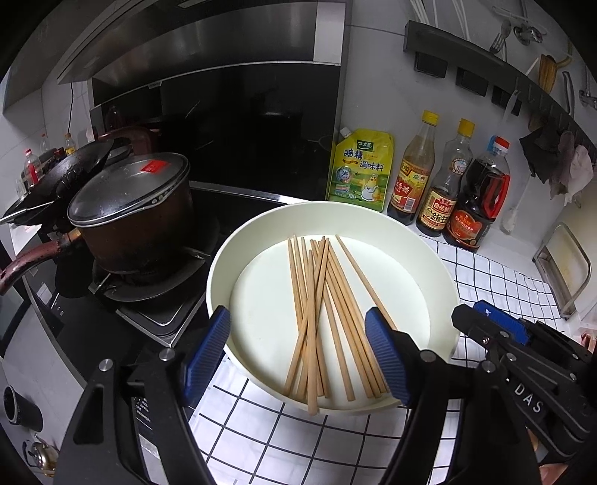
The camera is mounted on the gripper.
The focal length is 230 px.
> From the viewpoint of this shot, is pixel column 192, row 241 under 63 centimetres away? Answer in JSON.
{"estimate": true}
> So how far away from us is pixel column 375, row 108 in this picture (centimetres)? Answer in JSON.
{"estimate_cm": 38.6}
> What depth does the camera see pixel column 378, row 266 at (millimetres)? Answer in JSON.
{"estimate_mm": 333}
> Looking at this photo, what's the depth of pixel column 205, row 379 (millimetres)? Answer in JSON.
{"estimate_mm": 77}
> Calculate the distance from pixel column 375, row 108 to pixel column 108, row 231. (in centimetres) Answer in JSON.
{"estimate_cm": 50.0}
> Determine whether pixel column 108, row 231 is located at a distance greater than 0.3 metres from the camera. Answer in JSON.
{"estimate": false}
